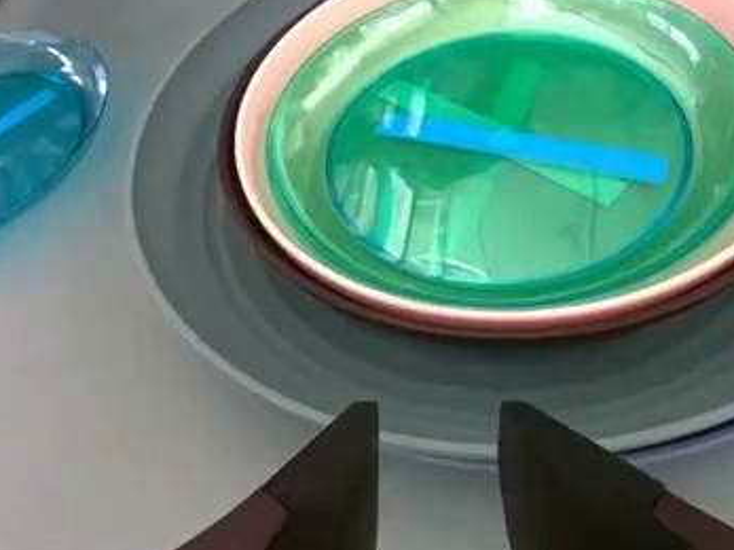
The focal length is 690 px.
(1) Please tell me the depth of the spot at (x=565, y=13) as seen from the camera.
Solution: 25.9 cm or so.
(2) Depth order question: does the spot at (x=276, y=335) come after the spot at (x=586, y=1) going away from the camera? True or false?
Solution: false
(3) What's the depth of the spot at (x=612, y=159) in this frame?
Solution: That's 22.6 cm.
